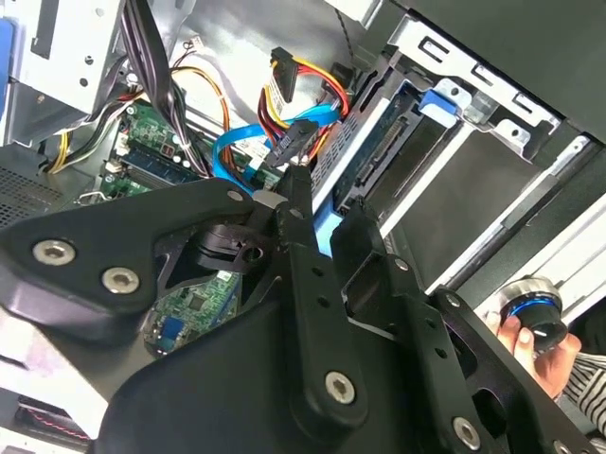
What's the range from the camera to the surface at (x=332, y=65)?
27.5cm

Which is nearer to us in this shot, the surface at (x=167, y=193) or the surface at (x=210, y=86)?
the surface at (x=167, y=193)

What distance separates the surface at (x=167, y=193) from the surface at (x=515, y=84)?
14.0cm

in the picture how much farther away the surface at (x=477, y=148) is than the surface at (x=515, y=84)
11.1cm

